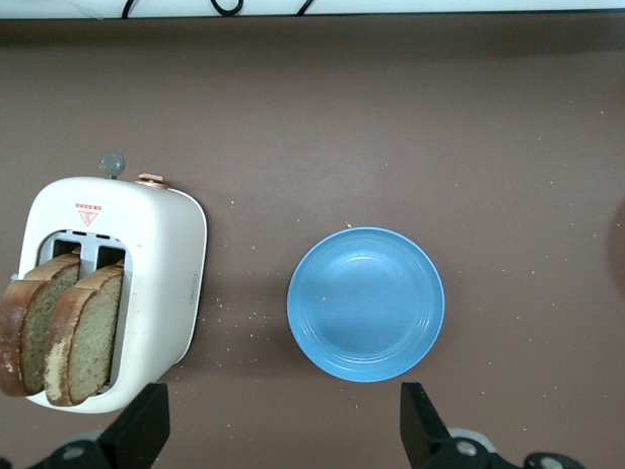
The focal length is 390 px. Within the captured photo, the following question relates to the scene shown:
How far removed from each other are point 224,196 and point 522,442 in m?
0.520

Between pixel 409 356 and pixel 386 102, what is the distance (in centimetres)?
33.0

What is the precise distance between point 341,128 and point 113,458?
46.0 cm

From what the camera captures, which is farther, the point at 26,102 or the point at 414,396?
the point at 26,102

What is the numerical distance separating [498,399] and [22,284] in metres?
0.558

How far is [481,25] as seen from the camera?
509 millimetres

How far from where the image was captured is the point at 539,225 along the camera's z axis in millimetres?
517

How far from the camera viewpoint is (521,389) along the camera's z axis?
0.524m

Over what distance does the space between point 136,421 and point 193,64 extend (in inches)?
19.21

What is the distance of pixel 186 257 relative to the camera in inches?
16.95

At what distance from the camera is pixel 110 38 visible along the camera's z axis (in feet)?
1.667

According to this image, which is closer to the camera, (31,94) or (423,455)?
(423,455)

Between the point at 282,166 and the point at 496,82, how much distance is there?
298 mm

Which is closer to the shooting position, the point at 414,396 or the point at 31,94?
the point at 414,396

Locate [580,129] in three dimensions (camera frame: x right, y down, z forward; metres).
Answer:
(0.350, -0.137, 0.513)

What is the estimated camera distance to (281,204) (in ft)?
1.690

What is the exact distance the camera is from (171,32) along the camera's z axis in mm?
508

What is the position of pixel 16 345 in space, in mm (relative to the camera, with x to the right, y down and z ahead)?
(-221, 83, 288)

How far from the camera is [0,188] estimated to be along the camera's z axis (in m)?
0.513

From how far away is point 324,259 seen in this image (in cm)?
50.5

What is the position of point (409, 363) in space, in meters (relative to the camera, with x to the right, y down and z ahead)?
(0.124, 0.165, 0.498)
